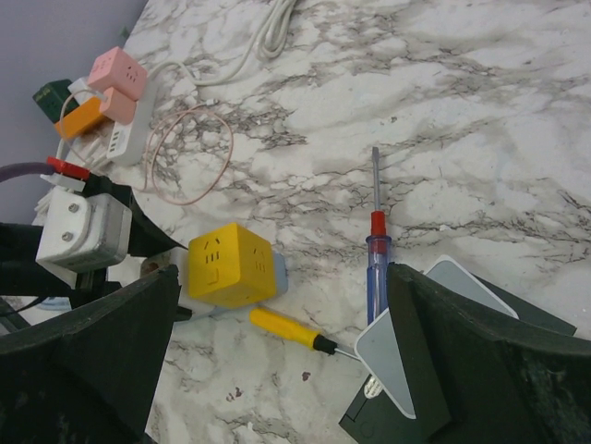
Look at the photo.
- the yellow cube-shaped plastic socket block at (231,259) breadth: 7.9 cm
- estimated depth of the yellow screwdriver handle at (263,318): 36.6 cm
